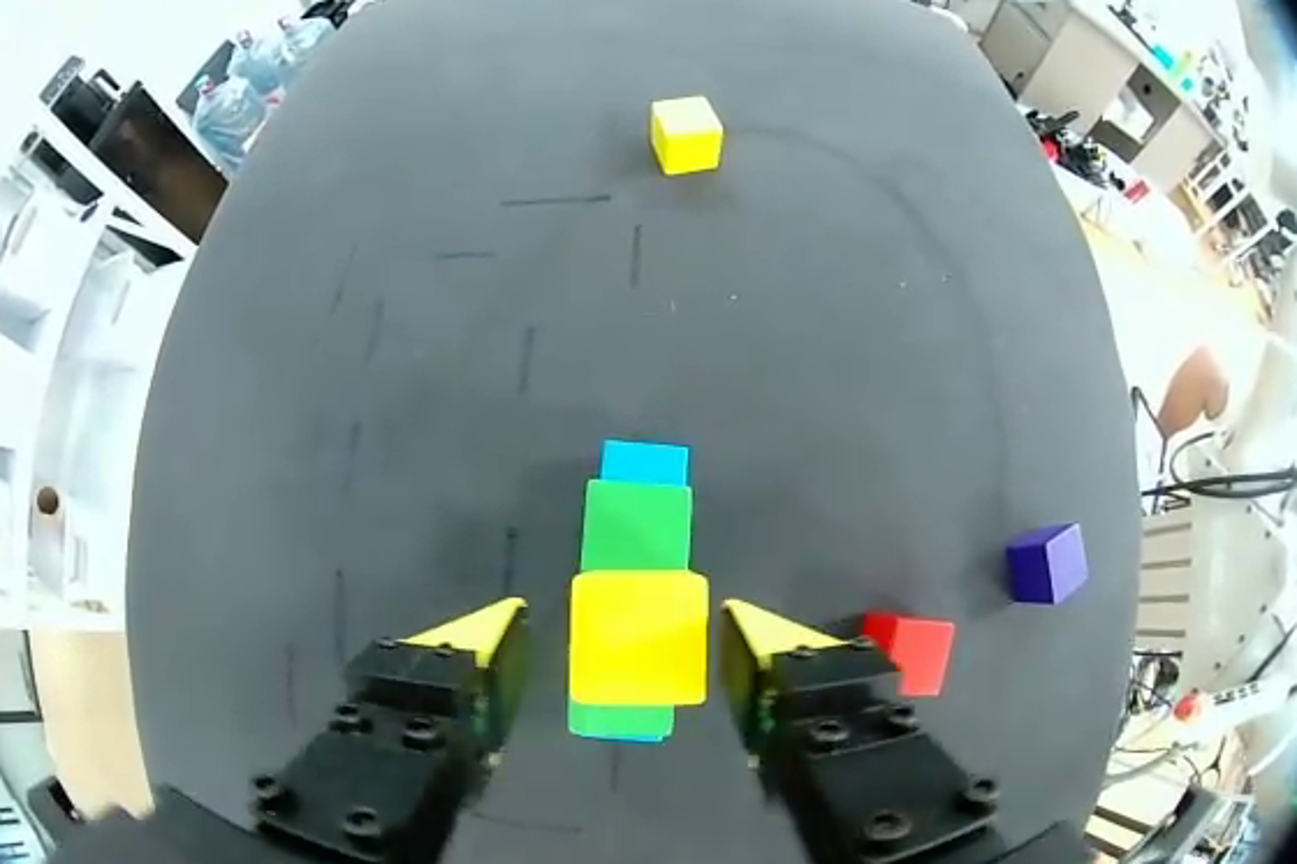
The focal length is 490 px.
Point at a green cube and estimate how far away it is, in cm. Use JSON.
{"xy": [638, 526], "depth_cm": 13.4}
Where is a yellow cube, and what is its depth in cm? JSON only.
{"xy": [684, 123], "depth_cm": 21.1}
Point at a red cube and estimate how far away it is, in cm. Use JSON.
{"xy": [916, 642], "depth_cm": 14.5}
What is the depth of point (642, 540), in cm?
13.3
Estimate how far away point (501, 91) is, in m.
0.269
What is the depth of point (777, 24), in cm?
28.5
